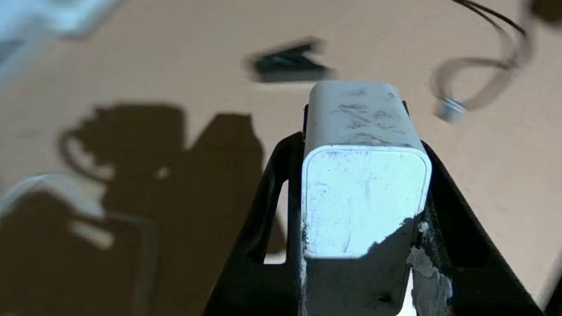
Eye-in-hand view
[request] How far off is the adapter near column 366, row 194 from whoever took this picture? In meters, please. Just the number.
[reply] 0.087
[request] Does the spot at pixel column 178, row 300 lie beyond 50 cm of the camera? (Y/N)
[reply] N
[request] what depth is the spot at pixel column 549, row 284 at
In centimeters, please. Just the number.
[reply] 30.0
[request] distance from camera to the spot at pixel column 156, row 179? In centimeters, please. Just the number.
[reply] 30.9
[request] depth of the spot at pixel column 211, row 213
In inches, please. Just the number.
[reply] 12.0
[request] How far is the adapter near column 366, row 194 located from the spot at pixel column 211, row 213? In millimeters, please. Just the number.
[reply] 232
